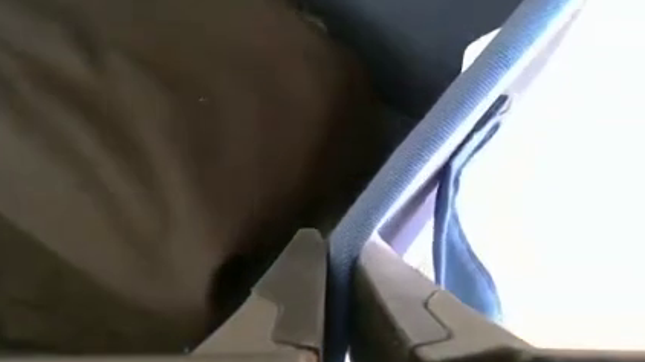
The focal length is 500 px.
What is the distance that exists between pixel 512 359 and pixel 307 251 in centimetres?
5.2

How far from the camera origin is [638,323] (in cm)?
31.7

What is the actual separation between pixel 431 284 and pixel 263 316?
2.7cm

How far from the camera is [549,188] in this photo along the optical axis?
1.150ft

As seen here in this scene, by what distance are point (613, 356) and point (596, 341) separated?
0.329 metres

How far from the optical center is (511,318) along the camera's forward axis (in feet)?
1.078

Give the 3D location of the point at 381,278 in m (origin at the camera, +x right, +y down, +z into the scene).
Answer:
(0.009, 0.015, 0.079)

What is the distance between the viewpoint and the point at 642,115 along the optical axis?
356mm

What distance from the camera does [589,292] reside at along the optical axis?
327 mm

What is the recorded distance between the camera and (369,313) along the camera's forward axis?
0.078 meters

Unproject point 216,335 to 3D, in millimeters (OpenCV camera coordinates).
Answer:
(-13, 19, 62)

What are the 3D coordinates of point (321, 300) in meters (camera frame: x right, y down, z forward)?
(0.000, 0.018, 0.073)

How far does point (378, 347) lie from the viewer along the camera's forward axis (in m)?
0.074

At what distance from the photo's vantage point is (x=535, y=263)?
13.29 inches

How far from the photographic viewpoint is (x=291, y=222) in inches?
8.88

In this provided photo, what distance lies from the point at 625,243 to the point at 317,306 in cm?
32.5

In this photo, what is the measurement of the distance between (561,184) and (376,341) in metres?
0.316
